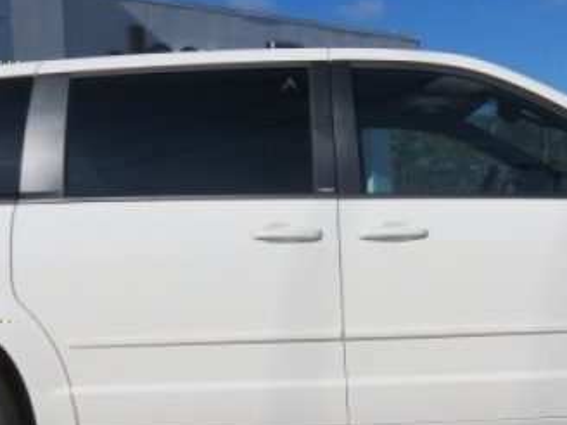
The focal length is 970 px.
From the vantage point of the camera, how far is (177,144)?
3.94 meters

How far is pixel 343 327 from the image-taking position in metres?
3.74

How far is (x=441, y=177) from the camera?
388cm

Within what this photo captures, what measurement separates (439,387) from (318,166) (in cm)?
99

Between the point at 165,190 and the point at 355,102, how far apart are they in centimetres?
85

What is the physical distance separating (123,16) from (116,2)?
0.81 ft

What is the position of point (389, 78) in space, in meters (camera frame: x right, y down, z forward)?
(0.44, -0.56, 4.01)

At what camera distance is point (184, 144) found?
3.93 meters

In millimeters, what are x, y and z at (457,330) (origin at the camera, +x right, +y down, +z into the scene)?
(675, 459, 3715)

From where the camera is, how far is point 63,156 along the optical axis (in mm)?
3962

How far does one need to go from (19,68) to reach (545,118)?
2.22 m

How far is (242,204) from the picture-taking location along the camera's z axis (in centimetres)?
382

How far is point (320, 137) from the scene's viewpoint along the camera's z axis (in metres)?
3.91

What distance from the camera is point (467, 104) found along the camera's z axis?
3993 mm

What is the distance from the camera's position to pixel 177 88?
4035mm

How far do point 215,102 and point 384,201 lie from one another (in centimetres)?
81

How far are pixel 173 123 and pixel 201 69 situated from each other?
0.26 m

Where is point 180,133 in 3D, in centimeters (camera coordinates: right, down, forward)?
(-41, -32, 395)
